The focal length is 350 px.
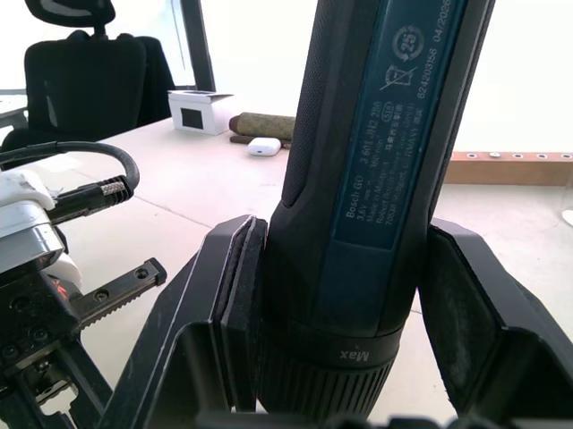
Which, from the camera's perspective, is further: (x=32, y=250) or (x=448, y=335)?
(x=32, y=250)

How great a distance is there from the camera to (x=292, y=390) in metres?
0.09

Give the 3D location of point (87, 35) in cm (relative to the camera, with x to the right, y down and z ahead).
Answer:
(-63.9, -56.6, 111.1)

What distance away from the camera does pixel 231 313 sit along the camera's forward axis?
5.9 cm

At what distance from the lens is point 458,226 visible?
80 millimetres

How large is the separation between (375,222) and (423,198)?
1.1 cm

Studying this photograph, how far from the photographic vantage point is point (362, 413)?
90 mm

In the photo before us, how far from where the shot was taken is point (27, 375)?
131mm

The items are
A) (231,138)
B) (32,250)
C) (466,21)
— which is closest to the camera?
(466,21)

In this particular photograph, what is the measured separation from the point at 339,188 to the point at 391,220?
0.01 meters

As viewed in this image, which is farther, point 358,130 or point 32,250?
point 32,250

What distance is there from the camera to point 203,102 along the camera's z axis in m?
0.65

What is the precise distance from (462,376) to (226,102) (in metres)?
0.66

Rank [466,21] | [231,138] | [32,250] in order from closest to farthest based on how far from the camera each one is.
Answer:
[466,21], [32,250], [231,138]

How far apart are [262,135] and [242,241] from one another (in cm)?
55.2

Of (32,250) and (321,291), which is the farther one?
(32,250)

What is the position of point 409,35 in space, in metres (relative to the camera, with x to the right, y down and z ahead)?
(0.022, -0.031, 0.061)

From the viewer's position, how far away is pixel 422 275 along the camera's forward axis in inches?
3.30

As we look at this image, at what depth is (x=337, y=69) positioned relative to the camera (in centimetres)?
6.5

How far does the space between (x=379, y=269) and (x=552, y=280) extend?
11.30 inches

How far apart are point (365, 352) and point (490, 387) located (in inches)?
1.03

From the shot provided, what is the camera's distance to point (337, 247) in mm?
72

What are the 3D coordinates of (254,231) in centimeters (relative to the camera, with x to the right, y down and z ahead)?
(-0.7, 0.5, 8.2)
